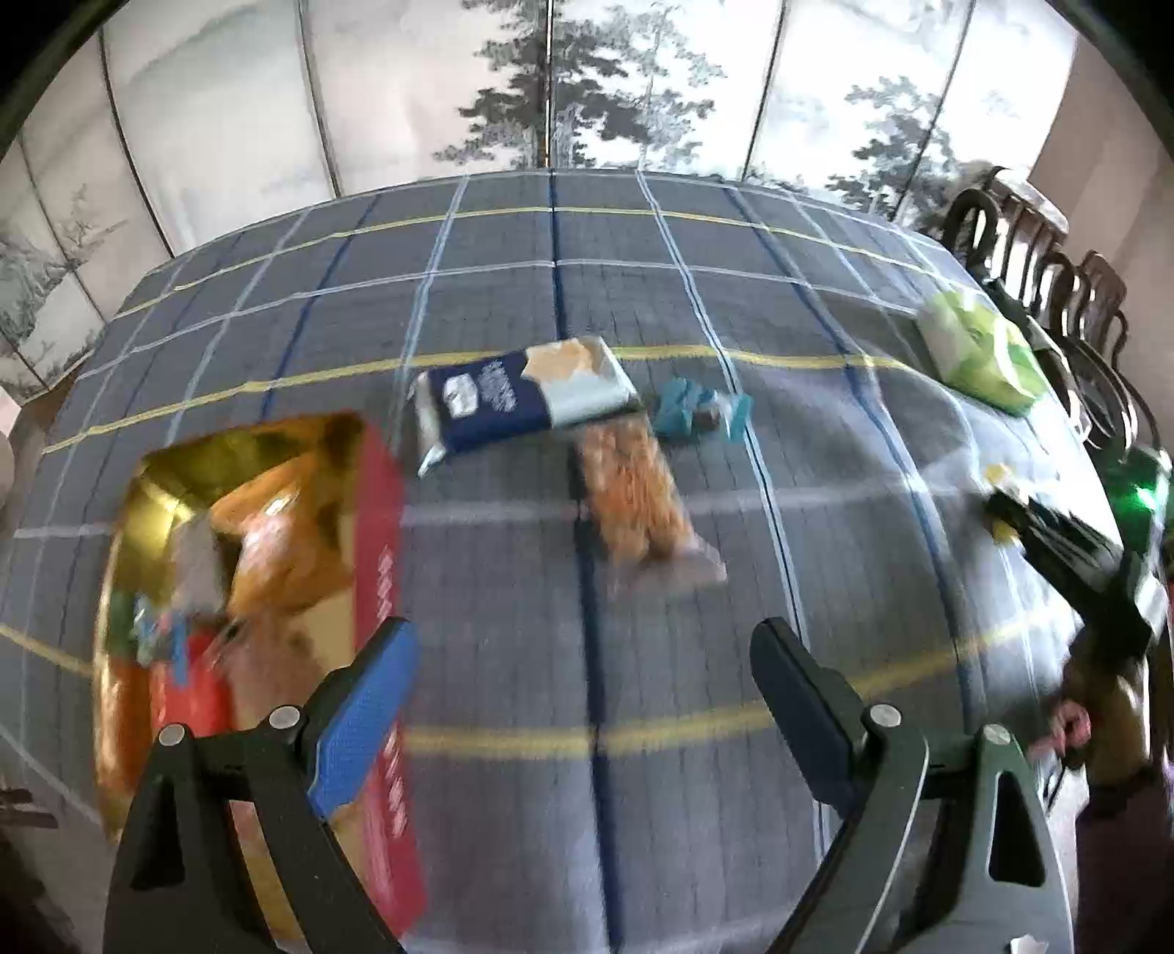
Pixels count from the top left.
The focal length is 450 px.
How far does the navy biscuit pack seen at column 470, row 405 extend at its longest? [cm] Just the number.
11.8

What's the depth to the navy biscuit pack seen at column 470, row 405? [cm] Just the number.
23.4

